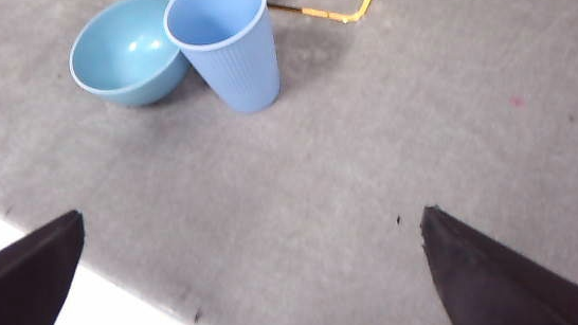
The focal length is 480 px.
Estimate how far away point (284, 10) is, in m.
0.496
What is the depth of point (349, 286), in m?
0.331
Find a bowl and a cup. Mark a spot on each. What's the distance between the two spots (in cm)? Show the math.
Bowl: pixel (125, 62), depth ≈ 49.5 cm
Cup: pixel (217, 20), depth ≈ 41.2 cm
Difference in the image plane ≈ 10.5 cm
Depth difference = 49.5 − 41.2 = 8.3 cm
Distance = √(difference in the image plane² + depth difference²) = √(10.5² + 8.3²) = 13.4 cm
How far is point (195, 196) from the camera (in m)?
0.403
